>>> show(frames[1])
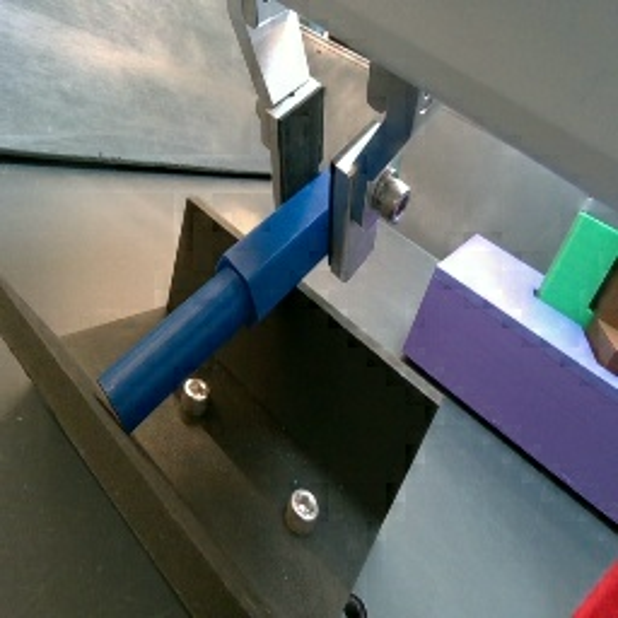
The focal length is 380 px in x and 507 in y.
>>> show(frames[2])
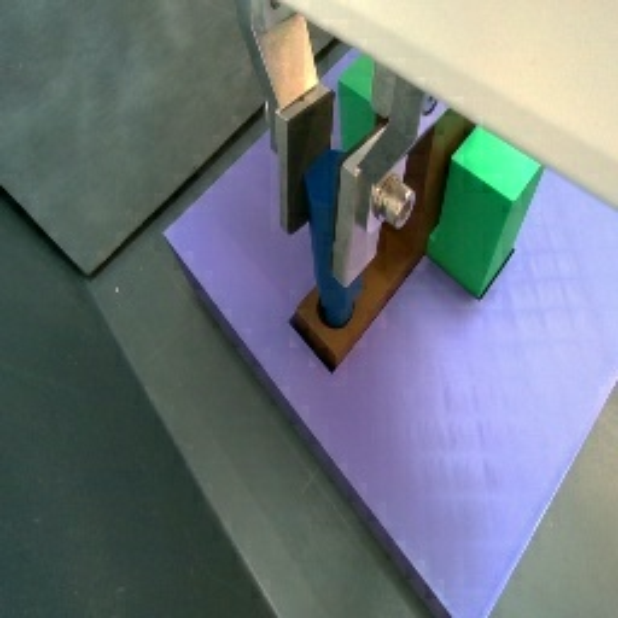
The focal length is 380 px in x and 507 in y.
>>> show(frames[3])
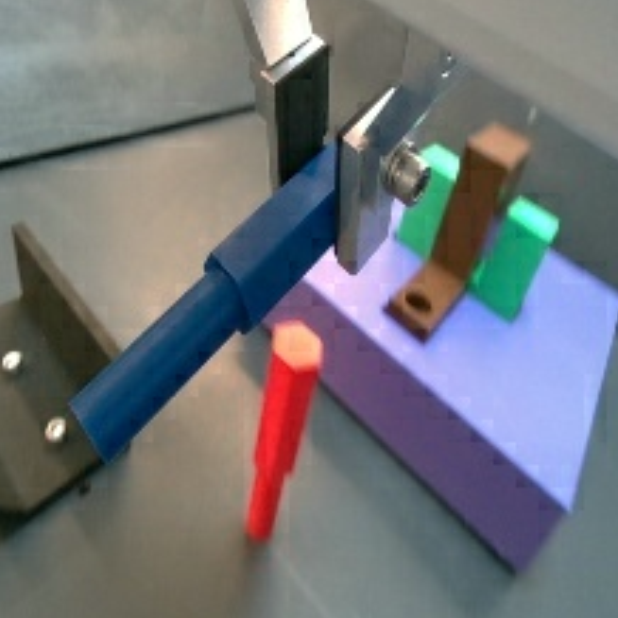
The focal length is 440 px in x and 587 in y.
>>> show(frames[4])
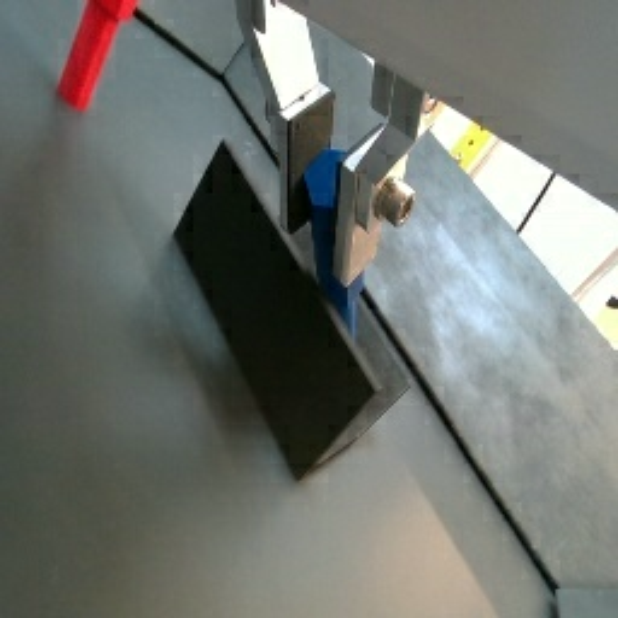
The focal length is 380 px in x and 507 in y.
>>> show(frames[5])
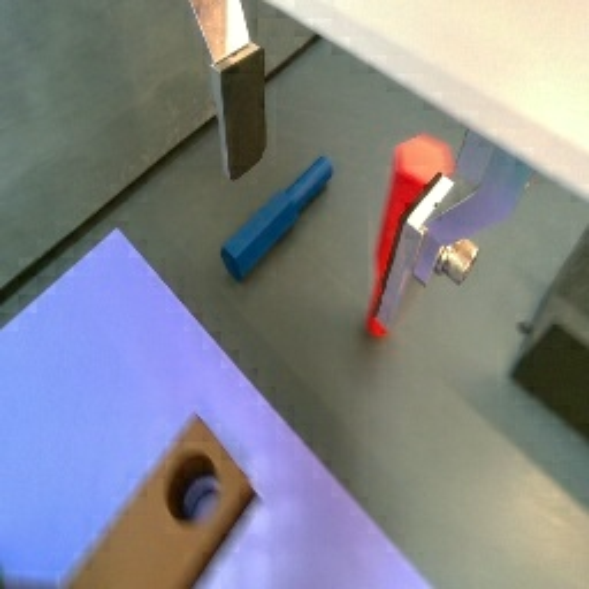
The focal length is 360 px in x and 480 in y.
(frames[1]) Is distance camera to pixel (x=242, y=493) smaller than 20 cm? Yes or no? yes
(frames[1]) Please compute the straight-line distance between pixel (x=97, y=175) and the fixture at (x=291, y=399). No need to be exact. 22 cm
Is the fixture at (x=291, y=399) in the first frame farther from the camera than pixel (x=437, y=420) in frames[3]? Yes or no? no
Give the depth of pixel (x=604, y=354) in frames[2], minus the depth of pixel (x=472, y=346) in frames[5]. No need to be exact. -5 cm
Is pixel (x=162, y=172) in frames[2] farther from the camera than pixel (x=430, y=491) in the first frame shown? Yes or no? yes
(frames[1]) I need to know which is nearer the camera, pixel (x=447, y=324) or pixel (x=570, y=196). pixel (x=447, y=324)
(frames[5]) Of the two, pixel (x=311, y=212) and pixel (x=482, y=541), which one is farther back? pixel (x=311, y=212)
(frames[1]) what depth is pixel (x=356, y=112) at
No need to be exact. 56 cm
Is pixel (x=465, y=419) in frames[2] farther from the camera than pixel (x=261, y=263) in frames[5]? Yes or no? no
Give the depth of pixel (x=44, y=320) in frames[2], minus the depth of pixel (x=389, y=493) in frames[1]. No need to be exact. 9 cm
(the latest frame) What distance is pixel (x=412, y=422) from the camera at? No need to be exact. 20 cm
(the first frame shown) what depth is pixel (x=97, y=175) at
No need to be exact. 28 cm
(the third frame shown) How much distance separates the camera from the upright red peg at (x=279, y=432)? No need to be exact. 19 cm
